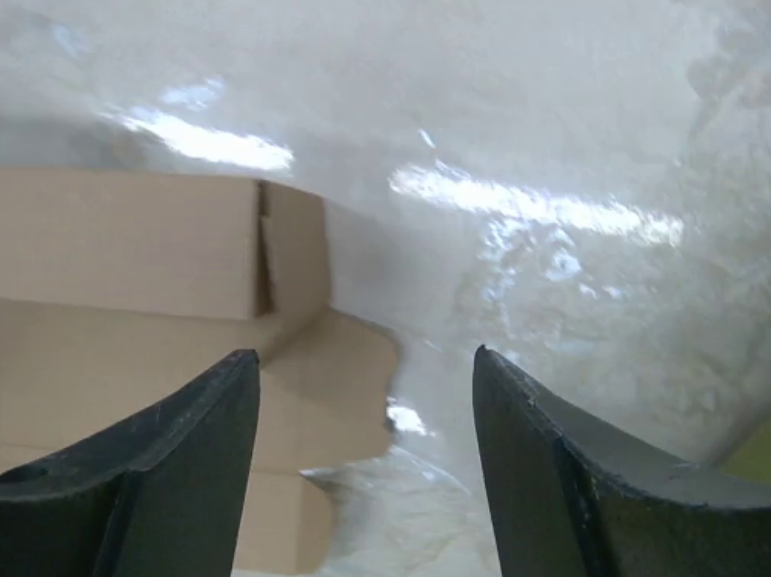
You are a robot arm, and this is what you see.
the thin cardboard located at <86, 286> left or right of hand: left
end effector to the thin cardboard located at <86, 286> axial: 5.9 cm
